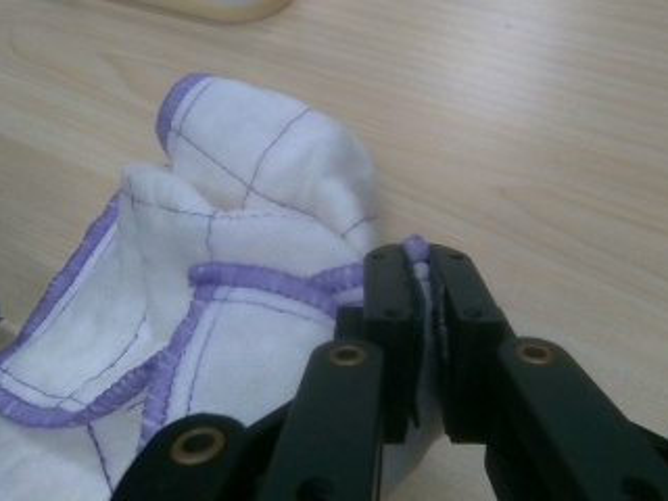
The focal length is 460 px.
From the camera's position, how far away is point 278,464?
5.0 centimetres

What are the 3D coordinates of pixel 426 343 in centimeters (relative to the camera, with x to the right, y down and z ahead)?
(1.8, 1.8, 8.7)

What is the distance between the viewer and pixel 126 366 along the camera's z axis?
159 millimetres

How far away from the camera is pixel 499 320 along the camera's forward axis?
7.3 cm

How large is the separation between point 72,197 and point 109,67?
0.090 meters

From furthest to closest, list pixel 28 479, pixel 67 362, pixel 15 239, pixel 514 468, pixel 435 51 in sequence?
1. pixel 435 51
2. pixel 15 239
3. pixel 67 362
4. pixel 28 479
5. pixel 514 468

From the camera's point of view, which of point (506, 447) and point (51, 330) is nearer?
point (506, 447)

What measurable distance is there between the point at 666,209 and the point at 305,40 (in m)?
0.202

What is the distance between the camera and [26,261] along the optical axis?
19.7 cm

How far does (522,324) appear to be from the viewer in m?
0.159

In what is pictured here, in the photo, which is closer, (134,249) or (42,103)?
(134,249)

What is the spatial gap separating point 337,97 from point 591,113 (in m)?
0.125

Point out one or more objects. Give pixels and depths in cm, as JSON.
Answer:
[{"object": "cloth", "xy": [243, 228], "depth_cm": 14.6}]

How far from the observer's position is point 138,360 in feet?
0.527

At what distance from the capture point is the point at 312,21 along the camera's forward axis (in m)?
0.267

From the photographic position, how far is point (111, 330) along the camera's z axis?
0.171 m

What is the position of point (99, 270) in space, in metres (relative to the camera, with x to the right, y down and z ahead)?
(-0.092, 0.008, 0.186)

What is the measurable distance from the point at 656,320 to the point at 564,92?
4.83 inches
